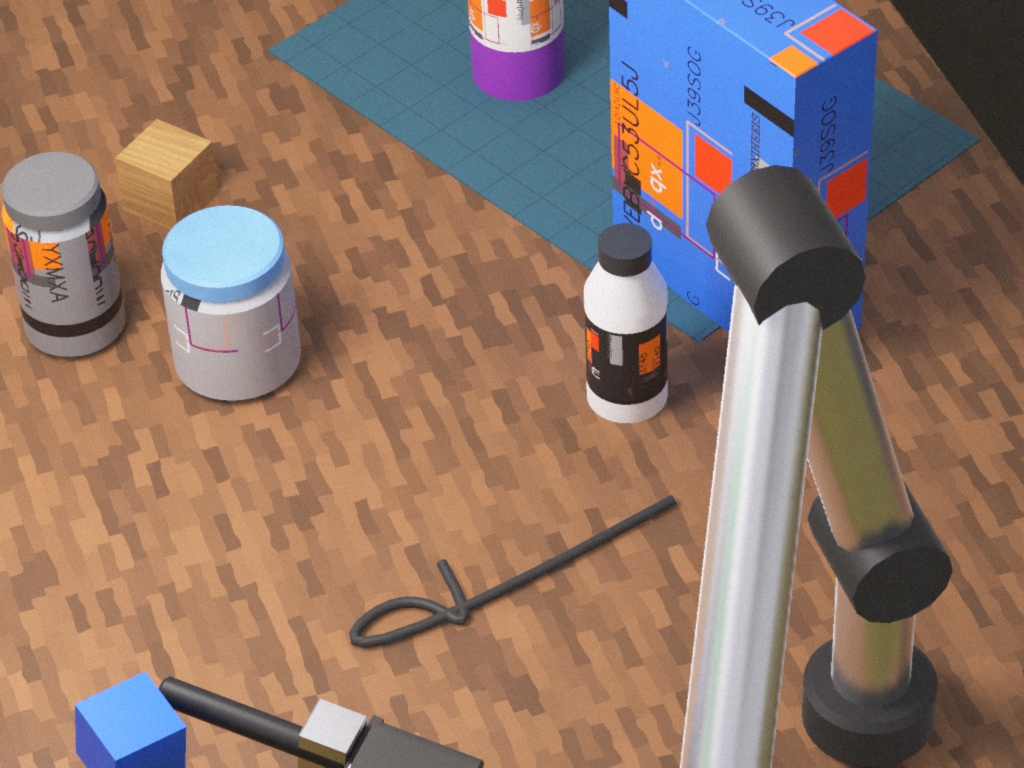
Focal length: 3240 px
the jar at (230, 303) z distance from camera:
1.83 m
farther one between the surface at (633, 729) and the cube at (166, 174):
the cube at (166, 174)
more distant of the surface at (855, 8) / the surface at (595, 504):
the surface at (855, 8)
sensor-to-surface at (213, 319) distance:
1.83 m
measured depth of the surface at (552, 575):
1.78 m
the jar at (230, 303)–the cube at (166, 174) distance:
0.17 m
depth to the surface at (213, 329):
1.84 m
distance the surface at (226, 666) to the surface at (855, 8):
0.67 m
